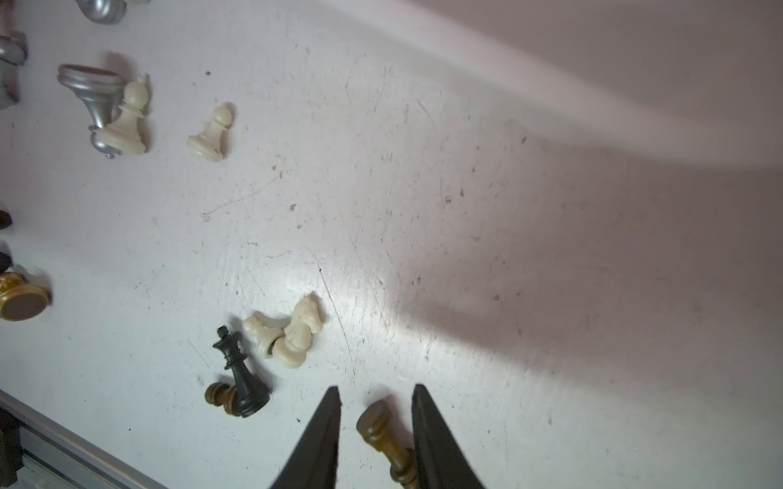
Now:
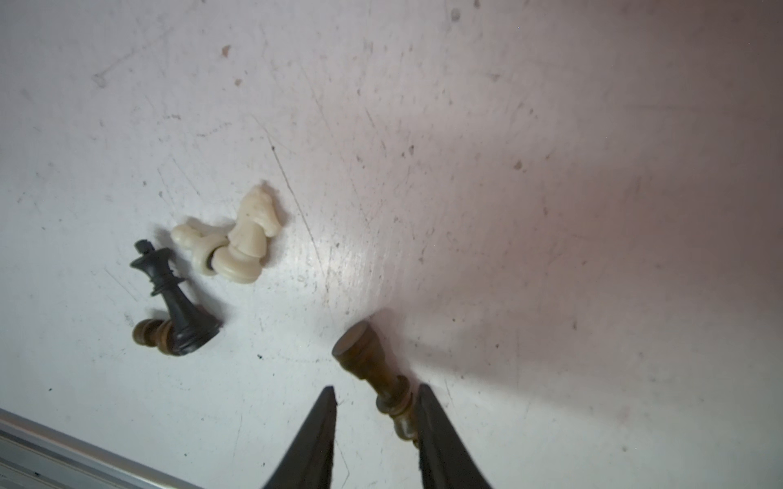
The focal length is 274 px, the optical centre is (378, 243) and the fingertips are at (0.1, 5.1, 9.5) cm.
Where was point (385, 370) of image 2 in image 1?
[398, 444]
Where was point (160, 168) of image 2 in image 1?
[239, 275]
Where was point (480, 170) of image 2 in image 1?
[468, 299]
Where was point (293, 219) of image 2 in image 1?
[331, 319]
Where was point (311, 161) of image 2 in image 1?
[347, 281]
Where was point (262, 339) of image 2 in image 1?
[301, 406]
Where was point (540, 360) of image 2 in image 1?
[525, 446]
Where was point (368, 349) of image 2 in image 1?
[384, 426]
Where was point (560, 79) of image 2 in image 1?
[522, 244]
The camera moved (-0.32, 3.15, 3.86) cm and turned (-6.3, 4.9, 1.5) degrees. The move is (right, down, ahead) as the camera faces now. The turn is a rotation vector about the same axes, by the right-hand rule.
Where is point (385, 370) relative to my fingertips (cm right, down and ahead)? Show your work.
Same point in image 1: (398, 444)
Lens distortion: small, but non-square pixels can throw off triangulation
Depth by eye ≈ 11.1 cm
Right of the camera ≈ 0.3 cm
Down from the camera ≈ 4.8 cm
From the fingertips = (right, down, depth) - fingertips = (0.3, 4.8, 11.1) - (0.1, 5.1, 9.5) = (0.2, -0.3, 1.6) cm
Between the fingers? no
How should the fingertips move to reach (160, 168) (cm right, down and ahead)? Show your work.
Same point in image 1: (239, 275)
Lens distortion: small, but non-square pixels can throw off triangulation
Depth by eye ≈ 11.3 cm
Right of the camera ≈ -9.0 cm
Down from the camera ≈ -2.9 cm
From the fingertips = (right, down, depth) - fingertips = (-9.0, -2.9, 11.3) - (0.1, 5.1, 9.5) = (-9.1, -8.0, 1.8) cm
Between the fingers? no
